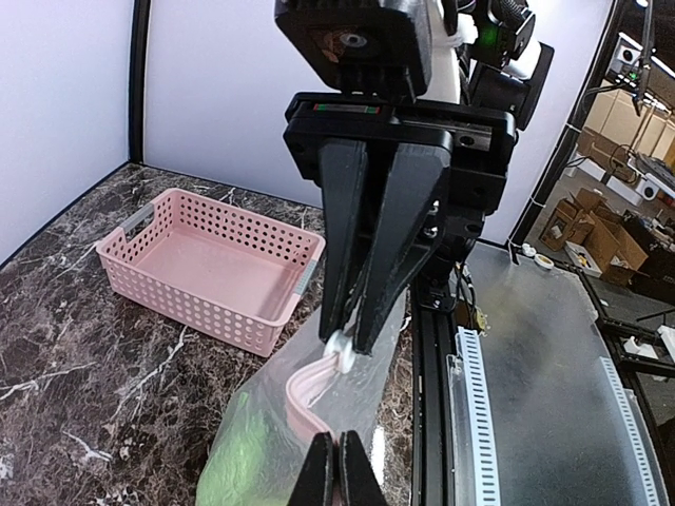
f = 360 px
Prompt: Is the spot at x=152, y=328 nearer the camera than the spot at x=139, y=117 is?
Response: Yes

Prompt: Is the spot at x=289, y=119 nearer the camera than the spot at x=501, y=228 is?
Response: Yes

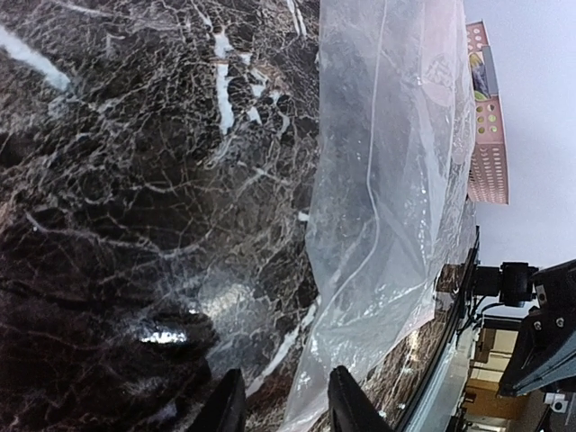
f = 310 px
Prompt: Is the spot at x=319, y=389 nearer the camera than the spot at x=136, y=206 is?
Response: No

Prompt: Is the spot at x=265, y=94 nearer the camera than the spot at x=171, y=150 is?
Response: No

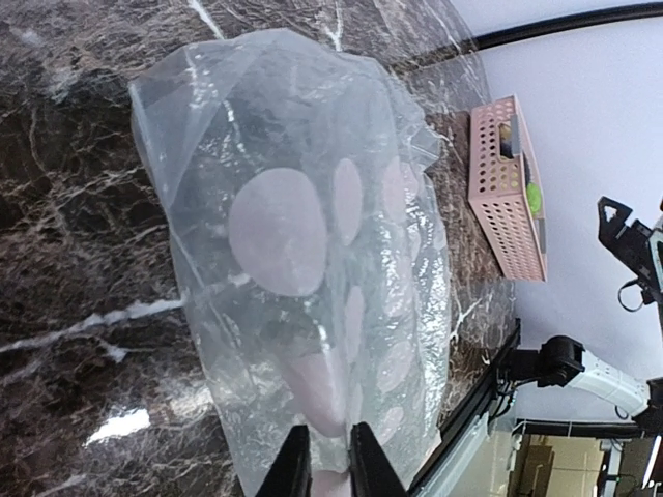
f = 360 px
Prompt: Is the spot at x=491, y=456 nearer the camera than the spot at x=140, y=409 is?
Response: No

Prompt: Is the spot at x=319, y=37 nearer the camera than the spot at x=145, y=130 is?
Response: No

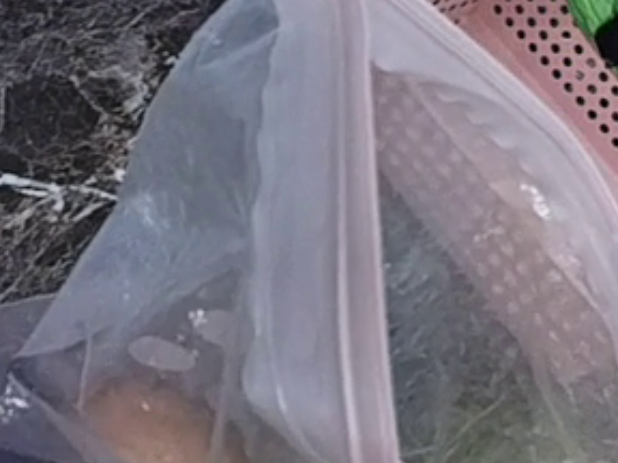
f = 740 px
Prompt: Is the spot at x=129, y=26 nearer the camera than the spot at x=82, y=189 is?
Response: No

Prompt: Is the spot at x=80, y=125 nearer the camera than the spot at x=503, y=11 is?
Response: Yes

